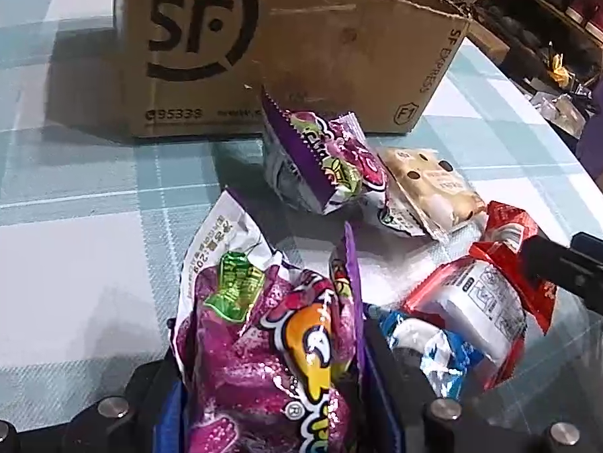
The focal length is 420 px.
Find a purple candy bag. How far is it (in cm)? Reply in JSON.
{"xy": [266, 333], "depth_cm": 9.7}
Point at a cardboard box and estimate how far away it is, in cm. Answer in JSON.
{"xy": [217, 27], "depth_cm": 21.0}
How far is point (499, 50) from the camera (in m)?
1.62
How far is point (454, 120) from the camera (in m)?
0.39
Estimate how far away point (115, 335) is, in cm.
18.6
